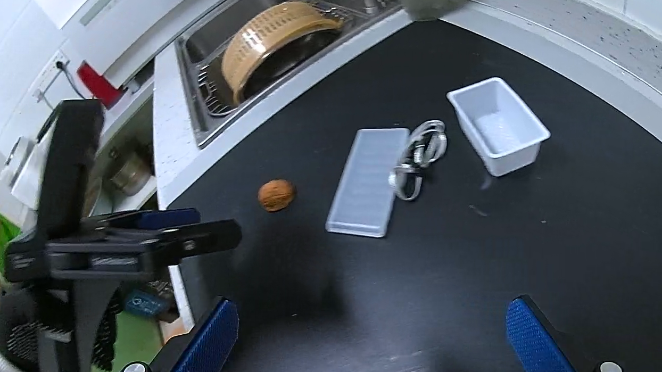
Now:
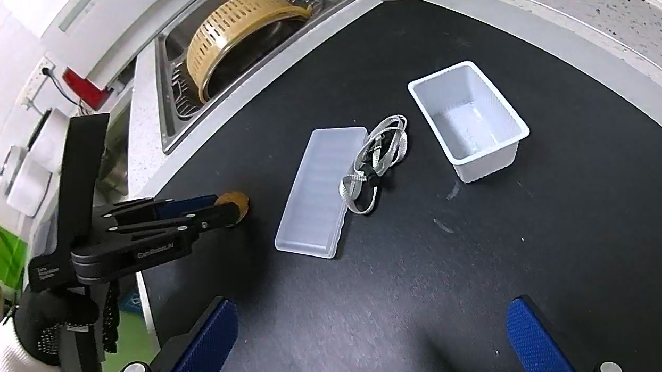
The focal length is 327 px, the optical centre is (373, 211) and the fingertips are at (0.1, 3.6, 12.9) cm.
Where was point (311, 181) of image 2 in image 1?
[359, 173]
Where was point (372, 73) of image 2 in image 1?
[407, 84]
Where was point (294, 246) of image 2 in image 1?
[346, 227]
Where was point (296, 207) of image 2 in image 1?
[346, 195]
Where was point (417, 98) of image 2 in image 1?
[456, 105]
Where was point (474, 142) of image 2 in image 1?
[503, 142]
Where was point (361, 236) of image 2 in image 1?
[407, 219]
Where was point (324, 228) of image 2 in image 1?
[374, 211]
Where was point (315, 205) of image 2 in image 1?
[364, 193]
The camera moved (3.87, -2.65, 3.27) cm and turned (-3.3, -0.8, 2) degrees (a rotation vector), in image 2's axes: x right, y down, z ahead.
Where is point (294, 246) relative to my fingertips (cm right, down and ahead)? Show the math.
Match in image 1: (346, 227)
Lens distortion: small
Without the rotation = (346, 227) rotated by (3.3, 0.8, -2) degrees = (351, 209)
Shift in x = 351 - 294 = 57 px
Pixels from centre = 351 - 373 = -22 px
Depth = (focal length · move right - pixels from centre · move ahead) / shift = (327 · 3.87 - (-22) · 3.27) / 57 = (1265.49 - (-71.94)) / 57 = 1337.43 / 57 = 23.5 cm
Right of the camera ≈ -5.9 cm
Down from the camera ≈ 2.6 cm
Offset = (right, down, depth) - fingertips = (-5.9, 2.6, 23.5) - (0.1, 3.6, 12.9) = (-6.0, -1.0, 10.6) cm
Between the fingers? no
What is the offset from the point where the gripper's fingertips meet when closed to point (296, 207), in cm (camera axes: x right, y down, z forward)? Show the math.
Match in image 1: (346, 195)
Lens distortion: small
Without the rotation = (346, 195) rotated by (3.3, 0.8, -2) degrees = (350, 177)
Shift in x = 350 - 296 = 54 px
Pixels from centre = 350 - 373 = -23 px
Depth = (focal length · move right - pixels from centre · move ahead) / shift = (327 · 3.87 - (-23) · 3.27) / 54 = (1265.49 - (-75.21)) / 54 = 1340.7 / 54 = 24.8 cm
Right of the camera = (x - centre x) · depth / focal length = (296 - 373) · 24.8 / 327 = -5.8 cm
Down from the camera = (y - centre y) · depth / focal length = (207 - 211) · 24.8 / 327 = -0.3 cm
Offset = (right, down, depth) - fingertips = (-5.8, -0.3, 24.8) - (0.1, 3.6, 12.9) = (-5.9, -3.9, 11.9) cm
Between the fingers? no
